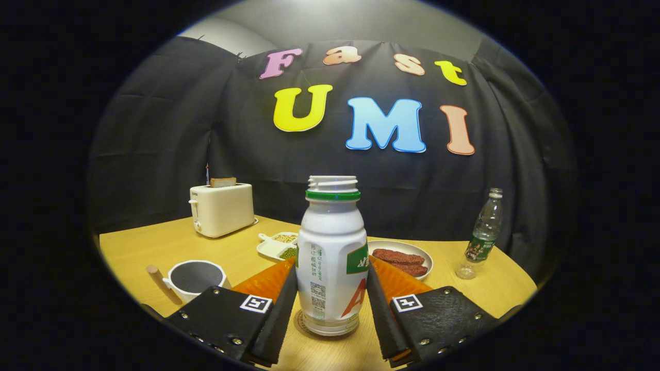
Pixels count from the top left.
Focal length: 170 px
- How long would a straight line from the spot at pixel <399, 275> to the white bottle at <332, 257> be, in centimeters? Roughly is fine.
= 5
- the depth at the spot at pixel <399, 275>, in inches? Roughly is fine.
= 4
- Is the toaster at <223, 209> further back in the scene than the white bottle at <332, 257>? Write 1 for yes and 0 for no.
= 1
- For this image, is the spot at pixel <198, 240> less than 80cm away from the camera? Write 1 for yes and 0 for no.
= 1
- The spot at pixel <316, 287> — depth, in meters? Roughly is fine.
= 0.10
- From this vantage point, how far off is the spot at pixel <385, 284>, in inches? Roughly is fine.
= 4
